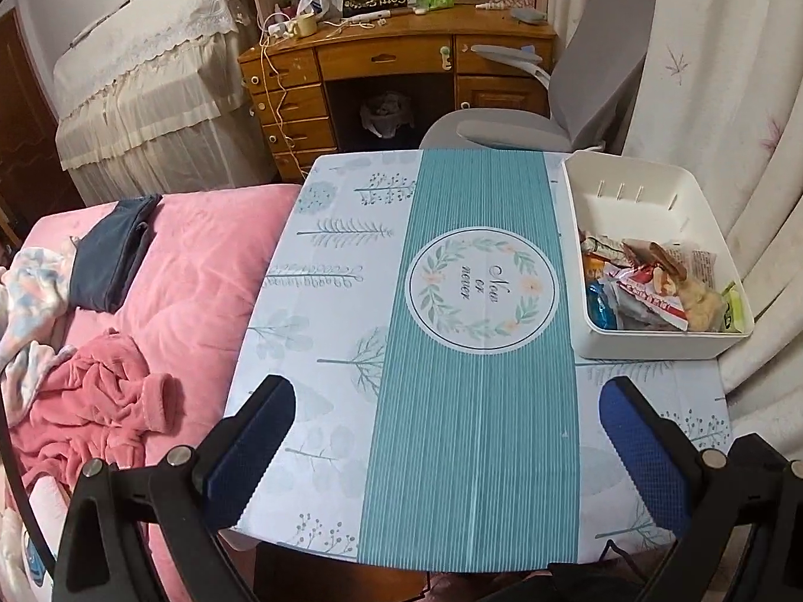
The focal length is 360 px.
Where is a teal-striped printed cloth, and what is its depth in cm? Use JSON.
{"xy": [473, 474], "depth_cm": 34.1}
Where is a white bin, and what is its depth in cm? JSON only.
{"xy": [617, 197], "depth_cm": 56.3}
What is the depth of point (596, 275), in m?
0.404
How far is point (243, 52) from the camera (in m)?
1.134
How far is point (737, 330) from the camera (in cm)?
33.4
